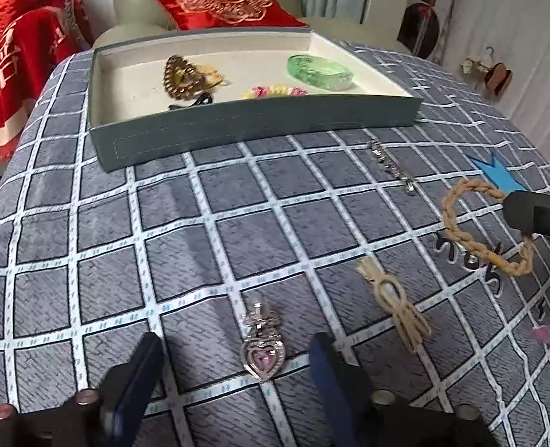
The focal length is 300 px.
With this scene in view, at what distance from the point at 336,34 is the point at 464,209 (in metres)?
0.878

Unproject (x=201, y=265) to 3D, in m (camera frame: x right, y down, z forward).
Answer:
(-0.035, 0.020, 0.142)

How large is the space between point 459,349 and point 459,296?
0.034m

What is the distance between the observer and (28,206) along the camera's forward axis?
0.474 ft

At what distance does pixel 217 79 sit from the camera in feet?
0.876

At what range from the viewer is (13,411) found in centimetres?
4.6

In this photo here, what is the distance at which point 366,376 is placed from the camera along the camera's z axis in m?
0.083

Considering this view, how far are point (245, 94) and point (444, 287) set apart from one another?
210mm

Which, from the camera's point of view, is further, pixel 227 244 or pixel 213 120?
pixel 213 120

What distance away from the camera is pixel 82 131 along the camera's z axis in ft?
0.677

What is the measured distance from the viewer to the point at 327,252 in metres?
0.159

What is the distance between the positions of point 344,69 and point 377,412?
0.348 m

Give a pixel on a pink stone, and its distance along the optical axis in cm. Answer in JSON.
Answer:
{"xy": [262, 355], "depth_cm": 11.8}

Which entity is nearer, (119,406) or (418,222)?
(119,406)

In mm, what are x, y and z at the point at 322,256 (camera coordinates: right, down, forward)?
(25, 17, 156)

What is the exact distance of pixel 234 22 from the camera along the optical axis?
753 mm

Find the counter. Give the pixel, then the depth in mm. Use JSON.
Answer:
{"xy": [183, 230], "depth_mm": 154}

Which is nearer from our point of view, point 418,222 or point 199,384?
point 199,384

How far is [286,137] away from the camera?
0.224 m
